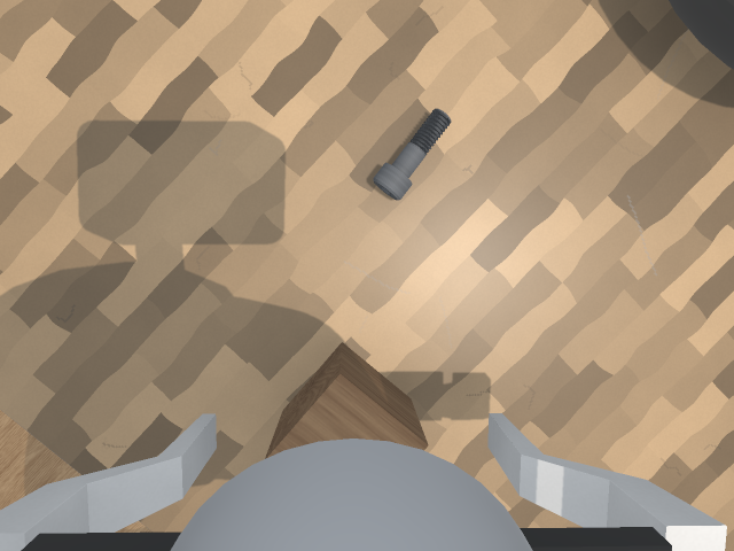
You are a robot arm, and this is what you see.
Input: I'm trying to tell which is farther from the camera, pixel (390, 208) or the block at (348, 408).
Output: pixel (390, 208)
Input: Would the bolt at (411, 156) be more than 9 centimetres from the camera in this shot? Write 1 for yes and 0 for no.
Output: 1
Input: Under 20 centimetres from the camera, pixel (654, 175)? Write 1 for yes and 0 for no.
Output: 1
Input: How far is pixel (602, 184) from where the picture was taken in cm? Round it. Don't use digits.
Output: sixteen centimetres
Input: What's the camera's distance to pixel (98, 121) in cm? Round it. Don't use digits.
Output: fourteen centimetres
